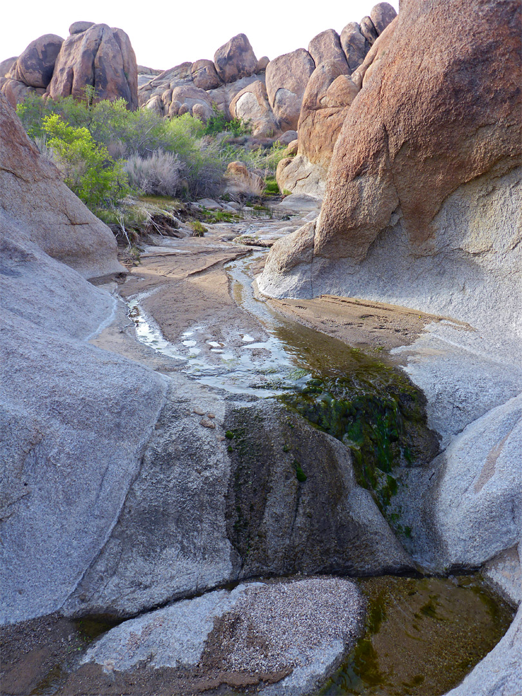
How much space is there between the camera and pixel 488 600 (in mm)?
2127

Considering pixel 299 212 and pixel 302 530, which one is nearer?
pixel 302 530

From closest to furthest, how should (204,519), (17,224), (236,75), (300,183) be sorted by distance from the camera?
(204,519) → (17,224) → (300,183) → (236,75)

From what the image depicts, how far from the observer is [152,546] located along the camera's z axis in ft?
7.18

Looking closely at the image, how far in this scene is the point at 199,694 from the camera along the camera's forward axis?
1.63 m

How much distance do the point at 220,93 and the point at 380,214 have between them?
29710 mm

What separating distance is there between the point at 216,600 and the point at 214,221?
10.7 metres

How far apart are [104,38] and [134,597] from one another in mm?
27661

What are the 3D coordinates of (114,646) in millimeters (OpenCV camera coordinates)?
(-578, 1176, 1805)

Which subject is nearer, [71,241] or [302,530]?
[302,530]

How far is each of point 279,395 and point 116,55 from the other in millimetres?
26200

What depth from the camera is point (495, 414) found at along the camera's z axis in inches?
113

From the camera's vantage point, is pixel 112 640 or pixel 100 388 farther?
pixel 100 388

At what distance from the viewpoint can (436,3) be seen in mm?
3986

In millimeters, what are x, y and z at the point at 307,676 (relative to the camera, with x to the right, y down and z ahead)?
(176, 1237, 1720)

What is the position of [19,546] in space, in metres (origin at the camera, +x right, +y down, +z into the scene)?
(-1.07, 0.88, 2.02)

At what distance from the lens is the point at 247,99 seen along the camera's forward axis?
2684 cm

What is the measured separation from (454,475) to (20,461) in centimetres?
231

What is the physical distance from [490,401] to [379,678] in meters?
1.99

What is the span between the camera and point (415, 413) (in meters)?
3.18

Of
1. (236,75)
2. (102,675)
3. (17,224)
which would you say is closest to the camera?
(102,675)

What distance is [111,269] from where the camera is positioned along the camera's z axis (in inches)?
248

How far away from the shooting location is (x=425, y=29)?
4.05 m
